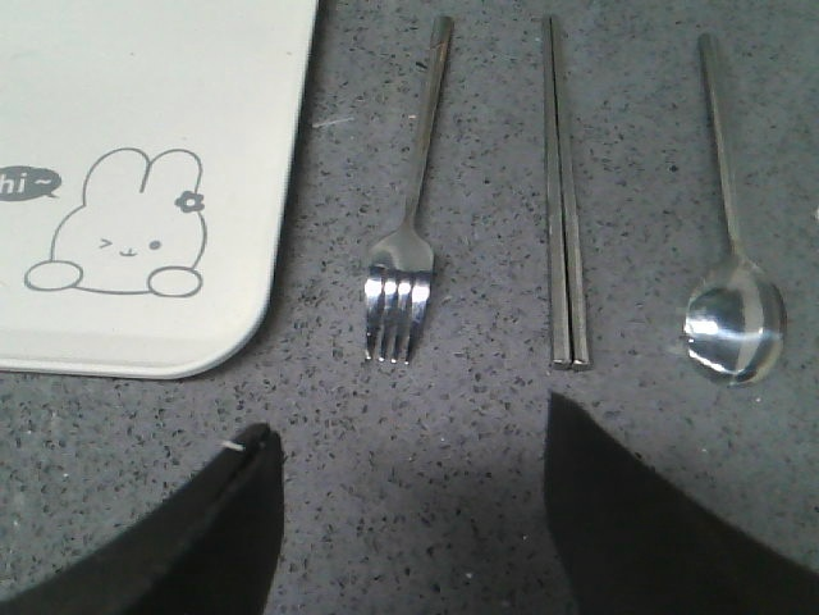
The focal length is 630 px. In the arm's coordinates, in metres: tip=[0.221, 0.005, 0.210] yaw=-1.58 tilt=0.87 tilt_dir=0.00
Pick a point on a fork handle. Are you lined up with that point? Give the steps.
Fork handle: at (442, 28)
Spot straight below the gripper: (425, 545)
Offset right in the image ≈ 0.014 m
Offset up in the image ≈ 0.238 m
Image right, in the arm's axes = (cos(yaw), sin(yaw)) = (cos(-1.58), sin(-1.58)) = (-0.009, -1.000)
Image up, in the arm's axes = (-sin(yaw), cos(yaw)) = (1.000, -0.009)
Move = offset right × image right + offset up × image up = 0.014 × (-0.009, -1.000) + 0.238 × (1.000, -0.009) = (0.238, -0.016) m
Target = tip + move = (0.221, 0.005) + (0.238, -0.016) = (0.459, -0.011) m
Length of the move = √(0.238² + (-0.016)²) = 0.239 m
Lined up (within 0.02 m)? 0.239 ≥ 0.02, so no
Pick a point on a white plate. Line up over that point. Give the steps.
White plate: at (149, 112)
Spot straight below the gripper: (425, 545)
Offset right in the image ≈ -0.120 m
Offset up in the image ≈ 0.182 m
Image right, in the arm's axes = (cos(yaw), sin(yaw)) = (cos(-1.58), sin(-1.58)) = (-0.009, -1.000)
Image up, in the arm's axes = (-sin(yaw), cos(yaw)) = (1.000, -0.009)
Move = offset right × image right + offset up × image up = -0.120 × (-0.009, -1.000) + 0.182 × (1.000, -0.009) = (0.183, 0.118) m
Target = tip + move = (0.221, 0.005) + (0.183, 0.118) = (0.404, 0.123) m
Length of the move = √(0.183² + 0.118²) = 0.218 m
Lined up already (within 0.02 m)? 0.218 ≥ 0.02, so no
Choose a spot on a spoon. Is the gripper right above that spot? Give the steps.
Spoon: at (735, 314)
Spot straight below the gripper: (425, 545)
Offset right in the image ≈ 0.120 m
Offset up in the image ≈ 0.082 m
Image right, in the arm's axes = (cos(yaw), sin(yaw)) = (cos(-1.58), sin(-1.58)) = (-0.009, -1.000)
Image up, in the arm's axes = (-sin(yaw), cos(yaw)) = (1.000, -0.009)
Move = offset right × image right + offset up × image up = 0.120 × (-0.009, -1.000) + 0.082 × (1.000, -0.009) = (0.081, -0.121) m
Target = tip + move = (0.221, 0.005) + (0.081, -0.121) = (0.302, -0.116) m
Length of the move = √(0.081² + (-0.121)²) = 0.146 m
Lined up (within 0.02 m)? 0.146 ≥ 0.02, so no
